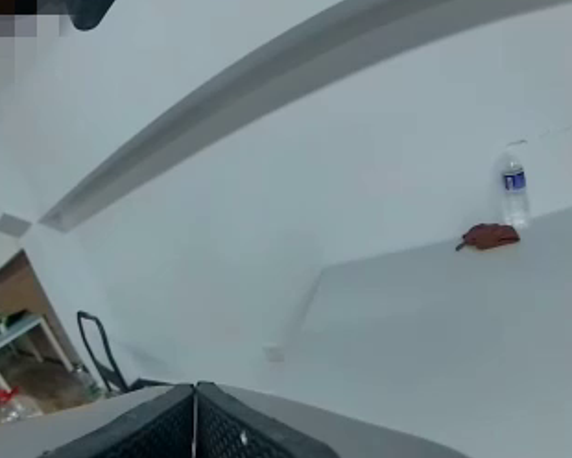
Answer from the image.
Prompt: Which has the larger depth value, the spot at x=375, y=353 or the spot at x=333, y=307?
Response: spot at x=333, y=307

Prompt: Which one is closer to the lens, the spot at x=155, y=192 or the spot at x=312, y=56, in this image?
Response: spot at x=312, y=56

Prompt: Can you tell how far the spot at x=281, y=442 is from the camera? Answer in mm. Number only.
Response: 67

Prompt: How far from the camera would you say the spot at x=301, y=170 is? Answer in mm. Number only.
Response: 868

